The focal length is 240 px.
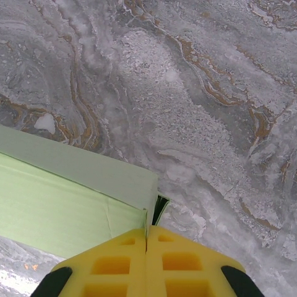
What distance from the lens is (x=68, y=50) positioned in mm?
241

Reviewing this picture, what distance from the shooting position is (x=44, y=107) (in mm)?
230

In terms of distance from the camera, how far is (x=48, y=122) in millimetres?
227

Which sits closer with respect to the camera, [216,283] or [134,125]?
[216,283]

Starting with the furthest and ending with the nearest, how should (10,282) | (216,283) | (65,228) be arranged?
(10,282)
(65,228)
(216,283)

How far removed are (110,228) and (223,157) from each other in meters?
0.147

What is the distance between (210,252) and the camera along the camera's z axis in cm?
7.2

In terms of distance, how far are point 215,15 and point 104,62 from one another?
121mm

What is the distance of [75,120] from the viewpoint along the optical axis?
0.227 metres

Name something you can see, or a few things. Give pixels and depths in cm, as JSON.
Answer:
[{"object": "paper box", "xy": [38, 204], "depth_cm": 10.1}]

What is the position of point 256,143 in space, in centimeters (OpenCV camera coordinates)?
(9.6, -0.5, 21.6)

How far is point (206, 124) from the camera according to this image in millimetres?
221

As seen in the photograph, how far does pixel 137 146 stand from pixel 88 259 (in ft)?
0.508

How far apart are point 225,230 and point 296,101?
13.3cm

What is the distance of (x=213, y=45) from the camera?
23.6 cm

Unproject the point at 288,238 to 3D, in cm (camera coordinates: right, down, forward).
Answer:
(11.5, 7.4, 20.0)

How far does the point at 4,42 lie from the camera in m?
0.246

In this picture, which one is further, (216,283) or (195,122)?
(195,122)
